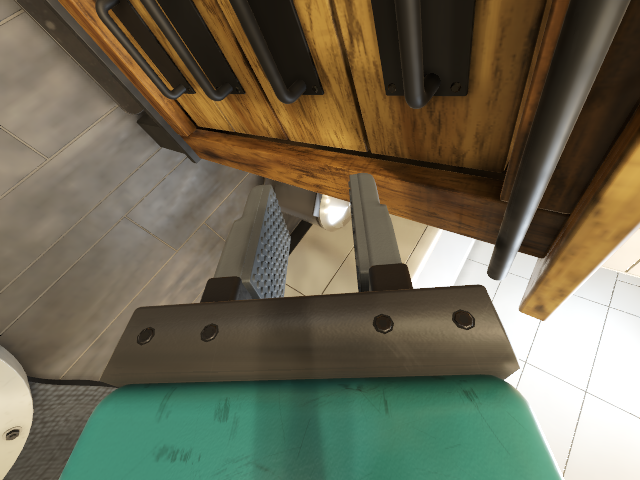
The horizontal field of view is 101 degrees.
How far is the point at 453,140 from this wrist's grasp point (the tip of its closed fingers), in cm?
12.0

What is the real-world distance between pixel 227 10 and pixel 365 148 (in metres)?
0.152

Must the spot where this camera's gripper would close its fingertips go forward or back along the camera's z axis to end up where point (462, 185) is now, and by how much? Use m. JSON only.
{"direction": "forward", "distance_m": 0.060}

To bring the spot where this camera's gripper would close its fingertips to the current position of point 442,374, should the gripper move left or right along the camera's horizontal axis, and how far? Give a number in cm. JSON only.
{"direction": "right", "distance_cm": 2.7}

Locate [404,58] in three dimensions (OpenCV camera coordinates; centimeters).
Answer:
(4.1, -8.8, 12.7)

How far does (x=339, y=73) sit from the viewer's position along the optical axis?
191 millimetres

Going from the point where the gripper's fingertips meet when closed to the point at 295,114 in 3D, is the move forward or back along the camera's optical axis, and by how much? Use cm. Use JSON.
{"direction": "forward", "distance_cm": 12.7}

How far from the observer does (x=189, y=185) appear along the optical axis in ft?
2.139

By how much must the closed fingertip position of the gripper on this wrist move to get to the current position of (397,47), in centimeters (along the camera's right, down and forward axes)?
(4.6, -9.6, 2.1)

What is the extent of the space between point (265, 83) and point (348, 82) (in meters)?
0.095

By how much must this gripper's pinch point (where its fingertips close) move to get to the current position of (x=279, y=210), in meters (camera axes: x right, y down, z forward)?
(-0.018, 0.001, -0.005)

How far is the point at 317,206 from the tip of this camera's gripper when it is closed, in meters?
0.568

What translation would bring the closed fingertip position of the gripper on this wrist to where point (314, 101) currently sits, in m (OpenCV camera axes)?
(-0.003, -0.106, 0.098)

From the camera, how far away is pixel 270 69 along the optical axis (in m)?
0.188

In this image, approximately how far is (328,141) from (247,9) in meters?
0.121

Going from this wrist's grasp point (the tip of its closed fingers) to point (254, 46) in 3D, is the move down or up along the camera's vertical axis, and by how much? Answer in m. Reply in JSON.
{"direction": "up", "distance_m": 0.116}

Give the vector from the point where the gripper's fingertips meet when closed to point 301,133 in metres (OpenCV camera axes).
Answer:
(-0.018, -0.098, 0.147)

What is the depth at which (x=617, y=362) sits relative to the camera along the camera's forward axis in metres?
1.061

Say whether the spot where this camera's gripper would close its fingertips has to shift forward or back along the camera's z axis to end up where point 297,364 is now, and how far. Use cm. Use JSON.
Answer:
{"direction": "back", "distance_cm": 7.2}

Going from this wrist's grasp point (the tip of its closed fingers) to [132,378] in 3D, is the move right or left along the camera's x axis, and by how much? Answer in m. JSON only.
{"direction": "left", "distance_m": 0.042}
